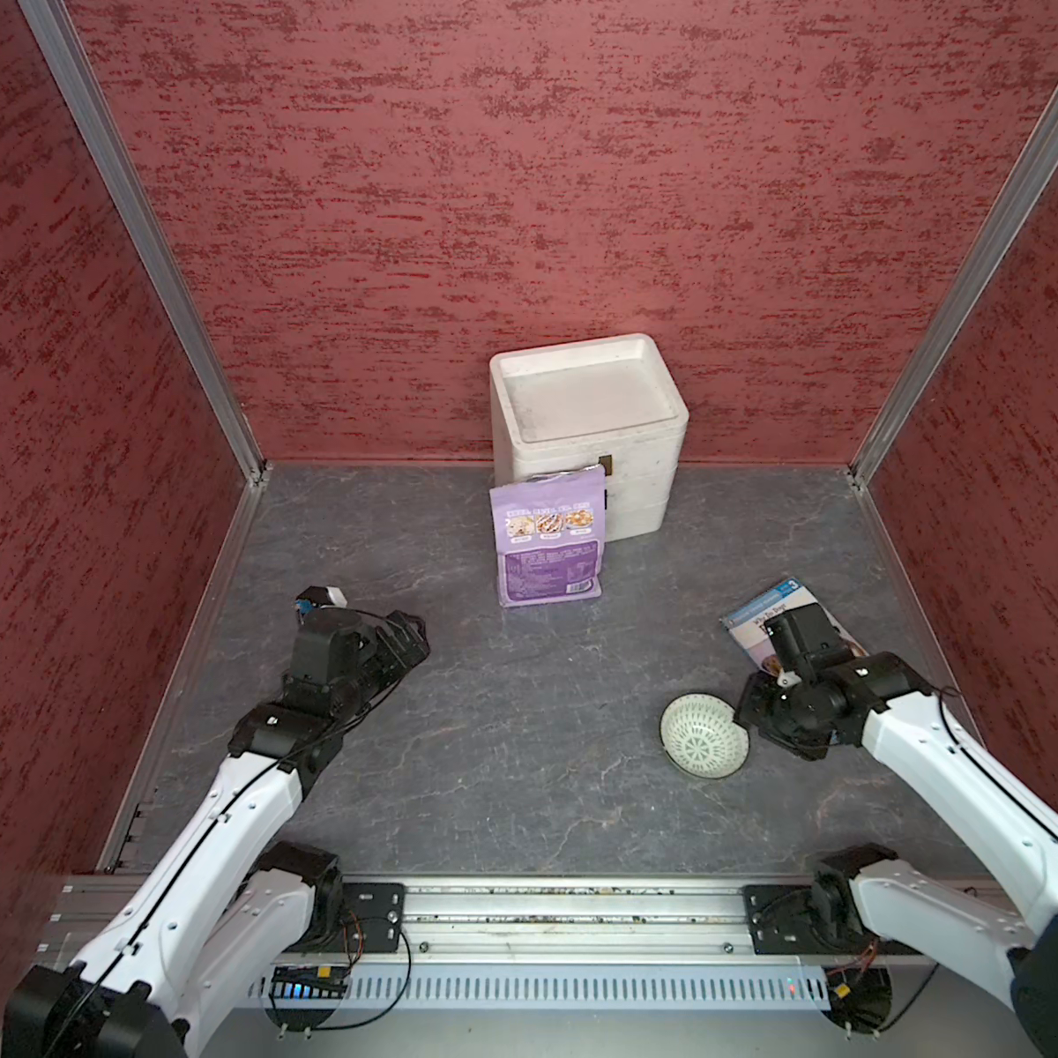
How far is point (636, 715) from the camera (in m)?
0.921
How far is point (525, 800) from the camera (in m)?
0.845
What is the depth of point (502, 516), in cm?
93.1
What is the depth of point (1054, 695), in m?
0.816
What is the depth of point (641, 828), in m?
0.821
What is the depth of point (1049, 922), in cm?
40.5
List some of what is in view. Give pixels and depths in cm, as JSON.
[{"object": "white three-drawer foam cabinet", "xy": [621, 406], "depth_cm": 98.9}]
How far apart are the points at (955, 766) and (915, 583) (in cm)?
72.0
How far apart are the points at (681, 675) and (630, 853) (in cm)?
26.3
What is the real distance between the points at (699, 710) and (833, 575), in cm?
38.3
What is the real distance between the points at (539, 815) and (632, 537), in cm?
48.7
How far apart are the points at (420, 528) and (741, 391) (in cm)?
62.0
